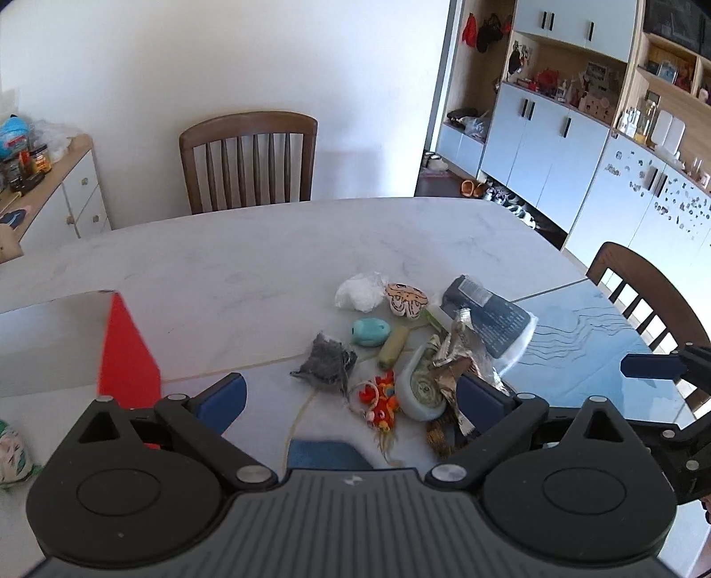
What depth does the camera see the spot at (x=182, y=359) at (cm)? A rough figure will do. 30 cm.
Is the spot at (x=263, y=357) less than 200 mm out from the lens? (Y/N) N.
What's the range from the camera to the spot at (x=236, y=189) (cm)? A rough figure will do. 107 cm.
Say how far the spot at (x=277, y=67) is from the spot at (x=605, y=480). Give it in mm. 1196 mm.
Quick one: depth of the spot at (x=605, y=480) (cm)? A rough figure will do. 4 cm.
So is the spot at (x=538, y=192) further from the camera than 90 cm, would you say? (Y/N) Y.
